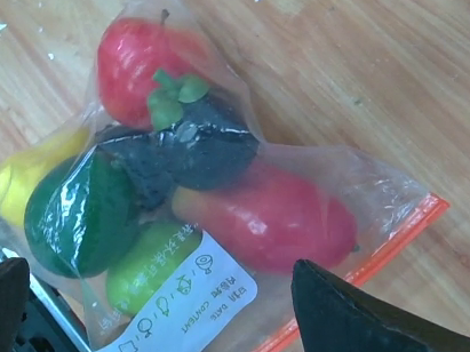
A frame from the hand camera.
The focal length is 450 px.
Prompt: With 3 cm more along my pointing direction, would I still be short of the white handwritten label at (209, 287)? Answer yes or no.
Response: Yes

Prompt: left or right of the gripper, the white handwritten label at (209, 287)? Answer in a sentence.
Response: Relative to the end effector, the white handwritten label at (209, 287) falls on the right.

